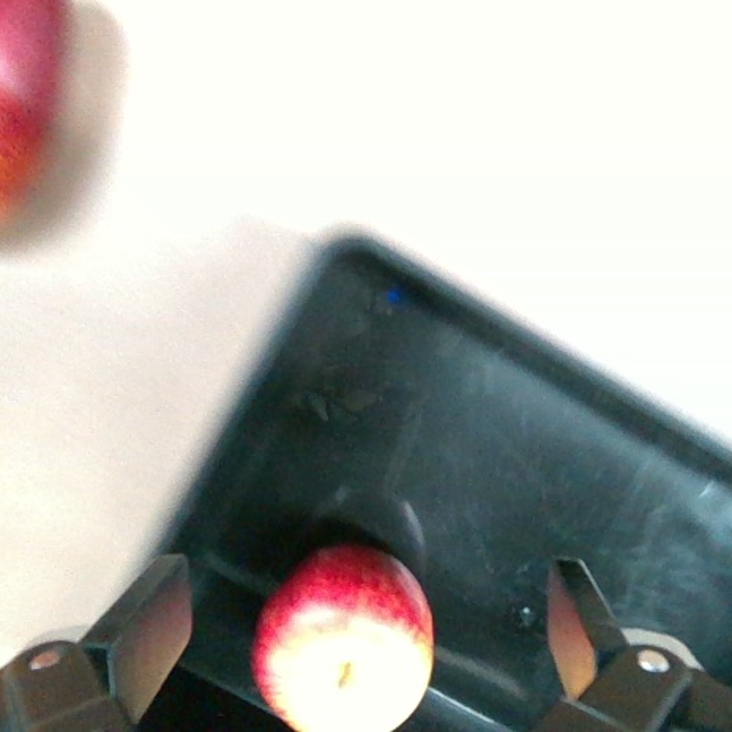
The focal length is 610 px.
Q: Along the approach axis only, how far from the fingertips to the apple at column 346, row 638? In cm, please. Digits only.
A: 6.6
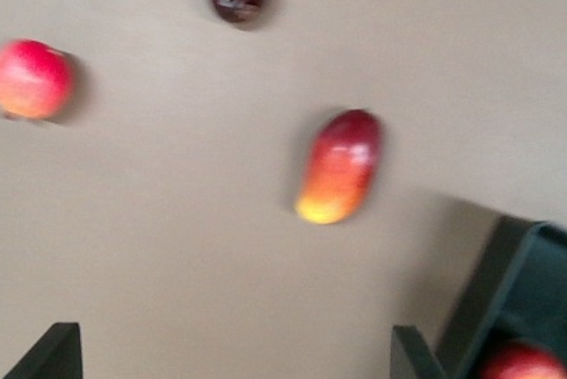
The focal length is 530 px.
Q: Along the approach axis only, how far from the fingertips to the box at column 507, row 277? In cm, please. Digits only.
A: 28.0
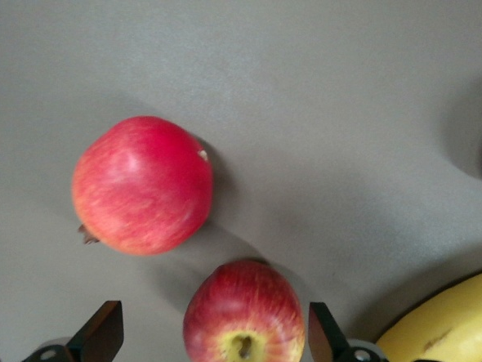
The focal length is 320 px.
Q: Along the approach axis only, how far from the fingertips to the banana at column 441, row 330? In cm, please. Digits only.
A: 2.6
